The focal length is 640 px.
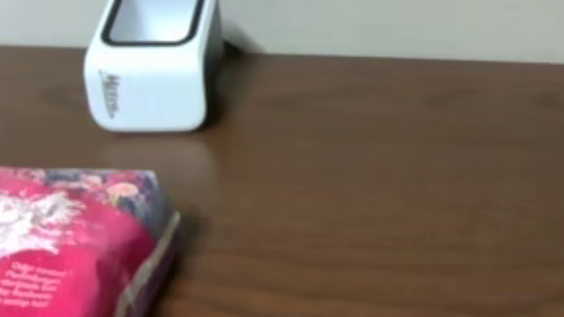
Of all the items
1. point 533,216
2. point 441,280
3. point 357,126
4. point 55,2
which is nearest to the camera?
point 441,280

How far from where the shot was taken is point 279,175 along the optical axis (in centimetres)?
44.2

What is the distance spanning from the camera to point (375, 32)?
1.938ft

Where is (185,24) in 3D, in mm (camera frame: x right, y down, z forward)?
(-72, -103, 508)

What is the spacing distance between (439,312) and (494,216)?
9.2 cm

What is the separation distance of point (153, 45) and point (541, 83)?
1.053 feet

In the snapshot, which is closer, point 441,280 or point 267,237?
point 441,280

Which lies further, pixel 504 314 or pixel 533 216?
pixel 533 216

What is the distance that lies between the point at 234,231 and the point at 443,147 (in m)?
0.166

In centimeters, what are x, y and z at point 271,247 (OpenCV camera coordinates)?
(-0.5, 5.2, 37.6)

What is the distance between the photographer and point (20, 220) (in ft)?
1.033

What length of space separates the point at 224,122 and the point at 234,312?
21.0 centimetres

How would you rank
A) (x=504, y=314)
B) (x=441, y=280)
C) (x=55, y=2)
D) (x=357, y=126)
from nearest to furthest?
(x=504, y=314), (x=441, y=280), (x=357, y=126), (x=55, y=2)

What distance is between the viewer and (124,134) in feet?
1.676

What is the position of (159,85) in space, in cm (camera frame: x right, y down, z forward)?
(-8.6, -5.3, 48.2)

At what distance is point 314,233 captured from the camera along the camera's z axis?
382 mm

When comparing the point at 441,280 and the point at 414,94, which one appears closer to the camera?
the point at 441,280

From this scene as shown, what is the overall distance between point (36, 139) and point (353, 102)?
24.3 cm

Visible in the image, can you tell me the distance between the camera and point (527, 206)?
1.257 ft

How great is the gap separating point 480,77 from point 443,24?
62mm

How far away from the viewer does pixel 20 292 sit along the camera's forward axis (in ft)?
0.915

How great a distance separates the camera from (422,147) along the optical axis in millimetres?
455

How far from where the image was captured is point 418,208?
39.3 centimetres
